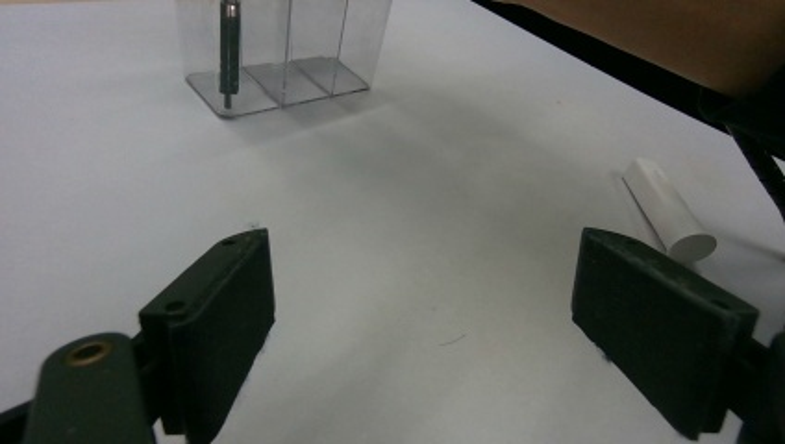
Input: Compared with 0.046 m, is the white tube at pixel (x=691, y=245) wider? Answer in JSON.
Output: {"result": false}
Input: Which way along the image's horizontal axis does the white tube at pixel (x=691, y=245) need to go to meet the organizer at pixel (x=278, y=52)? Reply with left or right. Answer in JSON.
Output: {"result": "left"}
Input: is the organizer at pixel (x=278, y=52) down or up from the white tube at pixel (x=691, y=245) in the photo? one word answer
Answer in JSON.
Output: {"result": "up"}
